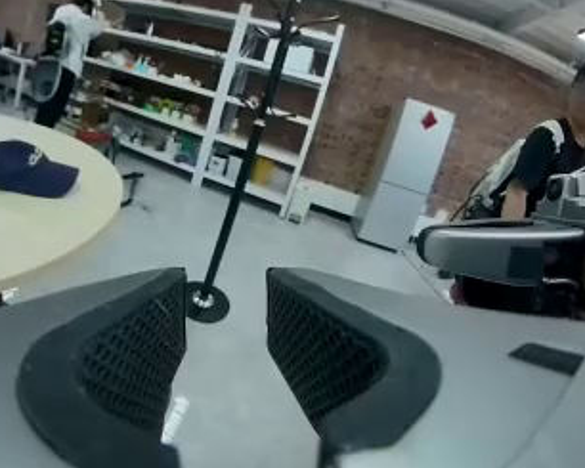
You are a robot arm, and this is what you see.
<question>What's the z-distance of the spot at pixel x=81, y=86 from the camera?</question>
<answer>8 feet</answer>
<question>Tell me the distance from the viewpoint to the spot at pixel x=98, y=62.</question>
<answer>8 feet</answer>
<question>What distance separates the spot at pixel x=138, y=134 from the camera?</question>
<answer>10 feet</answer>
